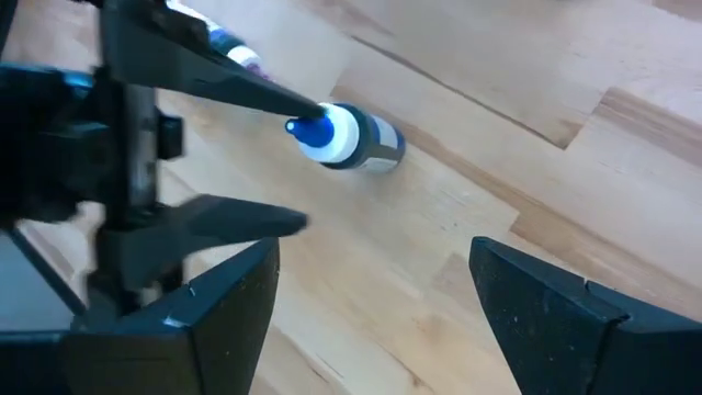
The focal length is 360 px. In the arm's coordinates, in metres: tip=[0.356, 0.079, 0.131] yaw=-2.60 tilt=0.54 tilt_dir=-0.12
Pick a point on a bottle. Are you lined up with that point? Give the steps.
Bottle: pixel (349, 140)
Going straight down, the gripper lands at: (456, 218)
Offset right in the image ≈ -0.033 m
Offset up in the image ≈ 0.042 m
Image right, in the arm's axes = (cos(yaw), sin(yaw)) = (cos(-2.60), sin(-2.60)) = (-0.857, -0.516)
Image up, in the arm's axes = (-sin(yaw), cos(yaw)) = (0.516, -0.857)
Move = offset right × image right + offset up × image up = -0.033 × (-0.857, -0.516) + 0.042 × (0.516, -0.857) = (0.050, -0.019) m
Target = tip + move = (0.356, 0.079) + (0.050, -0.019) = (0.406, 0.060) m
Length of the move = √(0.050² + (-0.019)²) = 0.053 m
Lined up (within 0.02 m)? 0.053 ≥ 0.02, so no
